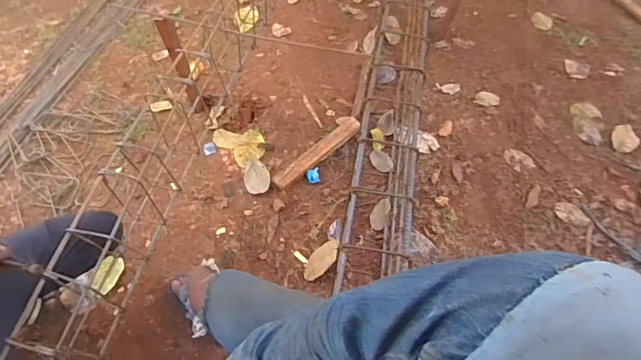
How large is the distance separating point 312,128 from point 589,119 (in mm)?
1089

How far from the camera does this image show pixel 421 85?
1.71 m

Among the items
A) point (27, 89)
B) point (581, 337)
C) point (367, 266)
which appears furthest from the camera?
point (27, 89)

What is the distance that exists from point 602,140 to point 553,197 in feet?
1.21

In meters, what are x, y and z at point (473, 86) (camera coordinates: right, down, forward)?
(0.643, -0.393, 1.739)

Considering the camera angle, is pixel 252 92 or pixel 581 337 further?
pixel 252 92

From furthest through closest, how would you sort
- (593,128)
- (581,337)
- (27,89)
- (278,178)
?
(27,89) → (593,128) → (278,178) → (581,337)

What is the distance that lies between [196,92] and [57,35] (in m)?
0.99

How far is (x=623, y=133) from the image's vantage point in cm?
162.0

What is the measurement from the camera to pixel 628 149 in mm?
1586

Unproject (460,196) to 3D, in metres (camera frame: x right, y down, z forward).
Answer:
(0.480, 0.056, 1.427)

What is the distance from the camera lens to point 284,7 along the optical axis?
2.03 metres

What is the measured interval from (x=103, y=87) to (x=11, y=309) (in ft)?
3.45

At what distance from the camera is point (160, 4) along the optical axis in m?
2.04

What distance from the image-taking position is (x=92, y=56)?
1871 mm

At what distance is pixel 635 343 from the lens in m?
0.18

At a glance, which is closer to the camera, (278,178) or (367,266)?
(367,266)

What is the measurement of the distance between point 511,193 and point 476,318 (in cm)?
134.3

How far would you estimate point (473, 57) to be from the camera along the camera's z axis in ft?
6.03

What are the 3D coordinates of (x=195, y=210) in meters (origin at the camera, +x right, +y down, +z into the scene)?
(-0.433, 0.107, 1.417)

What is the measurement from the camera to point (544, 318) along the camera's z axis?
7.51 inches

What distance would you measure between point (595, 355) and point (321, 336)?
1.011 ft

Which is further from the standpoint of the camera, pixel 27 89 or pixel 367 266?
pixel 27 89
